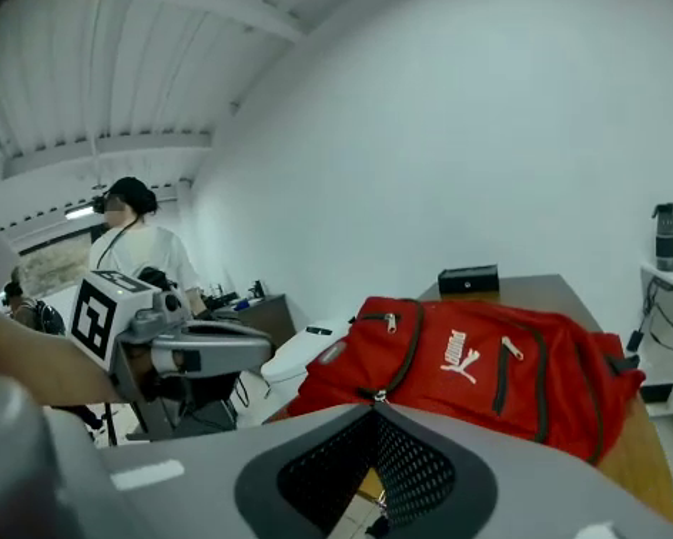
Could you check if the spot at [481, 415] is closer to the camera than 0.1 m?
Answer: no
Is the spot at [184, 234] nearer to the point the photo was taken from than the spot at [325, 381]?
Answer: no
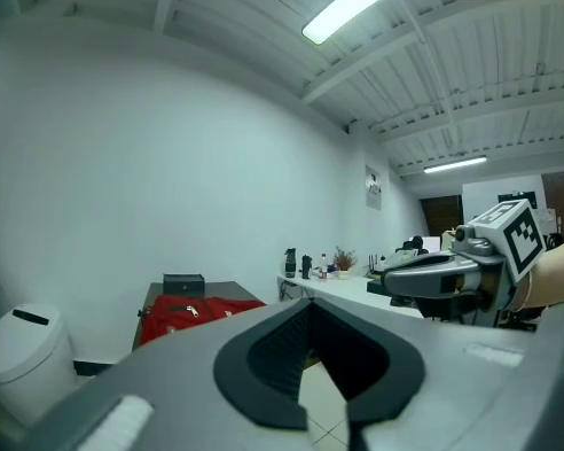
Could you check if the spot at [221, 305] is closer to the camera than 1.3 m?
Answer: yes
